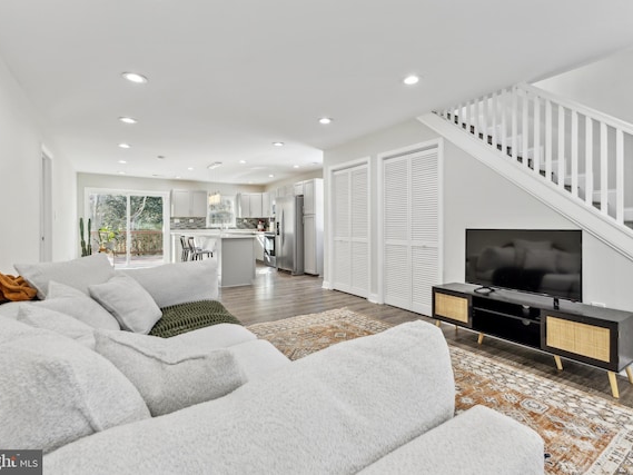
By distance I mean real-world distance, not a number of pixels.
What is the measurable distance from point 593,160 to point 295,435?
13.3ft

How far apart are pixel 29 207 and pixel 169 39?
2.28 m

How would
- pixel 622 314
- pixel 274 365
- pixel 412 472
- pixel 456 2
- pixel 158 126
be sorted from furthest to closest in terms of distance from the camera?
pixel 158 126
pixel 622 314
pixel 456 2
pixel 274 365
pixel 412 472

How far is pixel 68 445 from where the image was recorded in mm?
497

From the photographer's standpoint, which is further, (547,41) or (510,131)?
(510,131)

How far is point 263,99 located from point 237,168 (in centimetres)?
433

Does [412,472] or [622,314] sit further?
[622,314]

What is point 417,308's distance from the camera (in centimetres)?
424

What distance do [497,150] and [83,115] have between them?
4.71 m

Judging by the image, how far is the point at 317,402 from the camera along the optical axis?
620 mm

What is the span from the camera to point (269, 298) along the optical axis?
5153 millimetres

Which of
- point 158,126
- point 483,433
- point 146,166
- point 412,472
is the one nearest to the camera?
point 412,472

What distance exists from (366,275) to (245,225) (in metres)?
6.43

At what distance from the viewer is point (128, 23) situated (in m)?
2.20

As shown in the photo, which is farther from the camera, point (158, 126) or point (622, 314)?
point (158, 126)

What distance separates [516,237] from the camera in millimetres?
2984

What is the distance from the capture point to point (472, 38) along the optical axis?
235 cm

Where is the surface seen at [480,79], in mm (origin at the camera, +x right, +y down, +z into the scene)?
(1514, -1461, 3035)

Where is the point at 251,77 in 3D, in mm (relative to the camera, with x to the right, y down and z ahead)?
(-578, -1438, 2978)

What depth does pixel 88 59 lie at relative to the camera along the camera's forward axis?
8.78 ft

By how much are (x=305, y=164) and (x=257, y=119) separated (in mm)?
3168

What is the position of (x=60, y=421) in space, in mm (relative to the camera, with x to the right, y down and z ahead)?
(-403, 289, 528)

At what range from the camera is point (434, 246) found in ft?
13.1
